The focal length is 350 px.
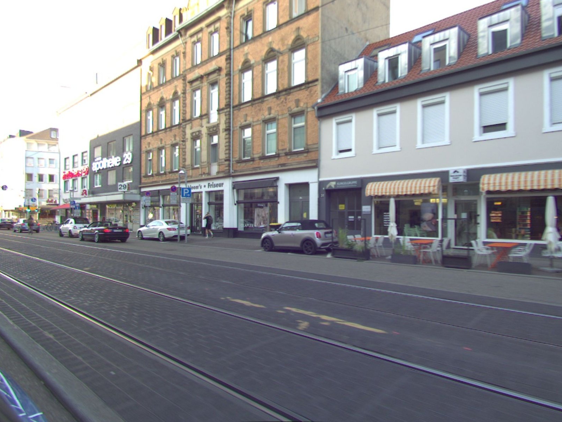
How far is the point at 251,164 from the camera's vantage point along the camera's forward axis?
2322 centimetres

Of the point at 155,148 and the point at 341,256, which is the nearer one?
the point at 341,256

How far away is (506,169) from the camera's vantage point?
1337 centimetres

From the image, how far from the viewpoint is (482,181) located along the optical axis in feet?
48.2

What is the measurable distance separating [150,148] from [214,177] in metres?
10.8

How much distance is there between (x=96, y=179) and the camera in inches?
1632

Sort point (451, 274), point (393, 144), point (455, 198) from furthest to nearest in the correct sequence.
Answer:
point (393, 144) > point (455, 198) > point (451, 274)

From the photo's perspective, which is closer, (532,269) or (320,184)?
(532,269)

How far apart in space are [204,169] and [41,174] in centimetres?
6143

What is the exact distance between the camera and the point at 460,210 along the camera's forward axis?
16.4 metres

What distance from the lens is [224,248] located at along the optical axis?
18498 millimetres

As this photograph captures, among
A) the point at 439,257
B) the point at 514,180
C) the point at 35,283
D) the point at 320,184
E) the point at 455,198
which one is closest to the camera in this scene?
the point at 35,283

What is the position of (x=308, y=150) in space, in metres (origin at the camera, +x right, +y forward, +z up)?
(1.59, 19.93, 3.34)

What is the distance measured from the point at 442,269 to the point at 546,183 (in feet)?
18.4

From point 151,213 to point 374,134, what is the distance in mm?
24714

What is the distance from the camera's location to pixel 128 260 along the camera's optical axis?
38.0 feet

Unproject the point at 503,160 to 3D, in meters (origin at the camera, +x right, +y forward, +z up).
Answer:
(8.62, 13.45, 1.90)

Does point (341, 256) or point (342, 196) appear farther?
point (342, 196)

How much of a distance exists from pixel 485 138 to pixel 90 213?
4202 centimetres

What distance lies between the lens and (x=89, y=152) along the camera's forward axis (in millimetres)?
42392

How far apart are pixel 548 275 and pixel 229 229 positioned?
1853cm

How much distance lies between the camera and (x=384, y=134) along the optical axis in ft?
56.0

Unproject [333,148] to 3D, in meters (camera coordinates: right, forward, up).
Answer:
(2.84, 18.85, 3.26)
